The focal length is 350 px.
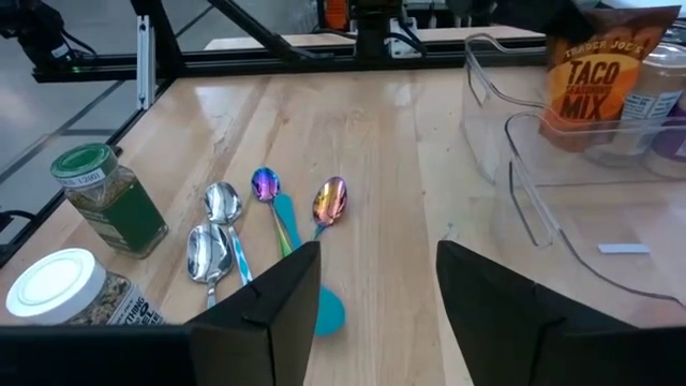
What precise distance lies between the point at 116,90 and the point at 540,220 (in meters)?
0.742

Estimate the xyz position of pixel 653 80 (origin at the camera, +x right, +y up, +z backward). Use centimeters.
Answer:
(27.2, 10.0, -30.2)

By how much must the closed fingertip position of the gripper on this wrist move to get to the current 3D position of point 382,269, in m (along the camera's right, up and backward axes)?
(0.022, -0.049, -0.201)

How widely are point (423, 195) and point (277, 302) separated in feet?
1.059

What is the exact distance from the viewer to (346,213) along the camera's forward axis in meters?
0.361

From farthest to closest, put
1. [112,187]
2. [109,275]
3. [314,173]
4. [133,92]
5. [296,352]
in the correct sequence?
[133,92], [314,173], [112,187], [109,275], [296,352]

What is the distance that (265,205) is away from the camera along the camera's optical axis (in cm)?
37.9

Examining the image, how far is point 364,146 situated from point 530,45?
0.403 metres

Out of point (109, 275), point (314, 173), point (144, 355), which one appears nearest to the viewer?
point (144, 355)

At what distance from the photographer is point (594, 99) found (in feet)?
1.029

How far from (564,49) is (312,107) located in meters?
0.331

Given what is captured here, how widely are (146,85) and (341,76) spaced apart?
321 millimetres

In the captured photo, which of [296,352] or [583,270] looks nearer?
[296,352]

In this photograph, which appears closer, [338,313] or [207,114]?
[338,313]

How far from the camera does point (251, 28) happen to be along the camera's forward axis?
56.5 cm

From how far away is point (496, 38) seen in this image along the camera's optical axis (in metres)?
0.644

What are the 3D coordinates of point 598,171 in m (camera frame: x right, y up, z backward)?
(0.270, 0.025, -0.365)

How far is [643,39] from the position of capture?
0.276m

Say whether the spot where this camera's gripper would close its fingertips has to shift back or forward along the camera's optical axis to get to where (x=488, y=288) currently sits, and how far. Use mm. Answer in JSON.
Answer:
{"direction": "back", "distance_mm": 34}

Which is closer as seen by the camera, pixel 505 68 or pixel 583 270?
pixel 583 270

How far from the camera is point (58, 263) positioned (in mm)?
202

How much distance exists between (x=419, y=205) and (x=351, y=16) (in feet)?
1.200

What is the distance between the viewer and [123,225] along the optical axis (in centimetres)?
30.5

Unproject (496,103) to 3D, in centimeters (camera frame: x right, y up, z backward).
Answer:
(15.2, 9.1, -34.4)

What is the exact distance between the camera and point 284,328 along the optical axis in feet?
0.217

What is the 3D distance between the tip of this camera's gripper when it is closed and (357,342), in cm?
18.2

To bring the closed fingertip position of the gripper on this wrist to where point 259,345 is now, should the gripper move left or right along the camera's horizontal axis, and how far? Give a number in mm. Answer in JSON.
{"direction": "left", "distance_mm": 24}
